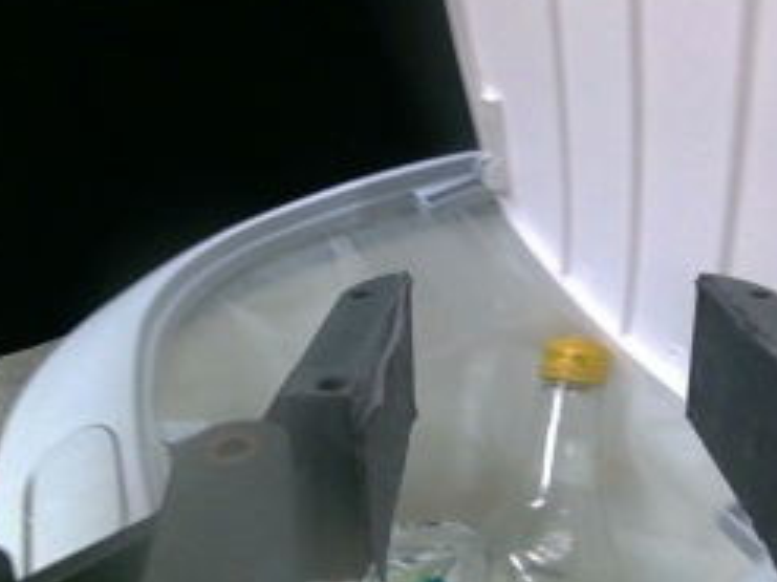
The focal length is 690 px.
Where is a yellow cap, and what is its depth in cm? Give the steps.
Location: (577, 363)
Opposite edges: (542, 360), (608, 360)
Size in pixels = 608 - 542 = 66 px
Physical size ≈ 2.7 cm
Distance from the camera = focal length × physical size / size in pixels = 690 × 2.7 / 66 = 28.2 cm
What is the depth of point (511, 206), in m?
0.254
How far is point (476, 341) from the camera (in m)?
0.287
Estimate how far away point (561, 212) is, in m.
0.228
